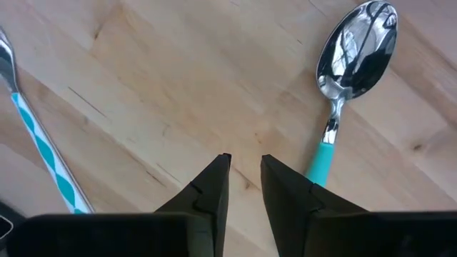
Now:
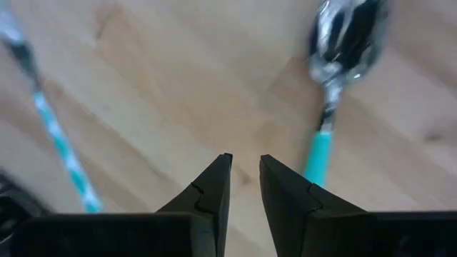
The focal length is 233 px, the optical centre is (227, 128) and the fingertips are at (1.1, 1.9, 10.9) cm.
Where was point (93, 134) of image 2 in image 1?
[83, 139]
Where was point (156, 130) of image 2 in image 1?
[154, 134]
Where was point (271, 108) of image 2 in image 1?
[276, 116]
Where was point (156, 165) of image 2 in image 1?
[153, 169]
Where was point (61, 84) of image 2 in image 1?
[46, 85]
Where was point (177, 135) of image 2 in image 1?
[177, 140]
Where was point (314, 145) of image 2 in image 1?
[317, 152]
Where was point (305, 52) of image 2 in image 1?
[315, 68]
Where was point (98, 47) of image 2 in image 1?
[93, 47]
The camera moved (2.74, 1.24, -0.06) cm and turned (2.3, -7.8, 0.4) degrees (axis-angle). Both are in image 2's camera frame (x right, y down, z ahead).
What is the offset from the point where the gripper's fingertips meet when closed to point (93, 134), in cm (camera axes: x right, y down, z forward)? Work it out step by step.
In image 1: (83, 139)
Lens distortion: small
Corrected for the turn = (83, 139) rotated by (-2.3, 7.8, -0.4) degrees = (123, 148)
Disparity in x = 123 - 93 = 30 px
Pixels from centre = 123 - 227 = -104 px
Depth = (focal length * move right - pixels from centre * move ahead) / disparity = (233 * 2.74 - (-104) * (-0.06)) / 30 = (638.42 - 6.24) / 30 = 632.18 / 30 = 21.1 cm
Right of the camera ≈ -12.3 cm
Down from the camera ≈ 0.6 cm
Offset = (right, down, depth) - fingertips = (-12.3, 0.6, 21.1) - (1.1, 1.9, 10.9) = (-13.4, -1.3, 10.2) cm
Between the fingers? no
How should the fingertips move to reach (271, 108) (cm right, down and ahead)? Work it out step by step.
In image 1: (276, 116)
Lens distortion: small
Corrected for the turn = (276, 116) rotated by (-2.3, 7.8, -0.4) degrees = (310, 125)
Disparity in x = 310 - 271 = 39 px
Pixels from centre = 310 - 227 = 83 px
Depth = (focal length * move right - pixels from centre * move ahead) / disparity = (233 * 2.74 - 83 * (-0.06)) / 39 = (638.42 - (-4.98)) / 39 = 643.4 / 39 = 16.5 cm
Right of the camera = (x - centre x) * depth / focal length = (271 - 227) * 16.5 / 233 = 3.1 cm
Down from the camera = (y - centre y) * depth / focal length = (108 - 128) * 16.5 / 233 = -1.4 cm
Offset = (right, down, depth) - fingertips = (3.1, -1.4, 16.5) - (1.1, 1.9, 10.9) = (2.0, -3.3, 5.6) cm
Between the fingers? no
